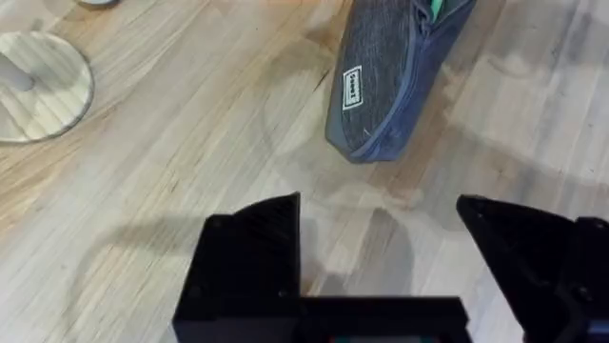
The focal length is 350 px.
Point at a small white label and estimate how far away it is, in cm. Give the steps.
Pixel: (351, 86)
Endpoints: (353, 68), (353, 108)
Apparent span = 108 - 68 = 40 px
True span ≈ 3.8 cm
Depth = focal length * true span / apparent span = 350 * 3.8 / 40 = 33.2 cm
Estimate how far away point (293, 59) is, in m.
0.35
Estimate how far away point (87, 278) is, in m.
0.27
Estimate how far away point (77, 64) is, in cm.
30.1
